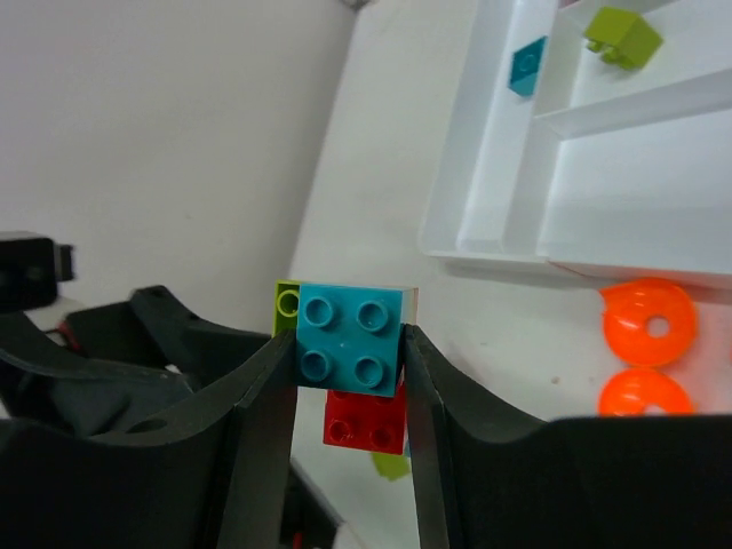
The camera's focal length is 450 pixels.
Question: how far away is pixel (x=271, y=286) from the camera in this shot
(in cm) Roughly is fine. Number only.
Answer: 82

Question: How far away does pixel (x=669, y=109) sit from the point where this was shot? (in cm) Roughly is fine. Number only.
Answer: 26

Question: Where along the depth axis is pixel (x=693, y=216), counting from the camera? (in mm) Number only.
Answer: 241

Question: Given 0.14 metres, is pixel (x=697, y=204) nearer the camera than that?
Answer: no

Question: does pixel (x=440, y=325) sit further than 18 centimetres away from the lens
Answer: yes

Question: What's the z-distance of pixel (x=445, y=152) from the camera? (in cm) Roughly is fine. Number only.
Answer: 38

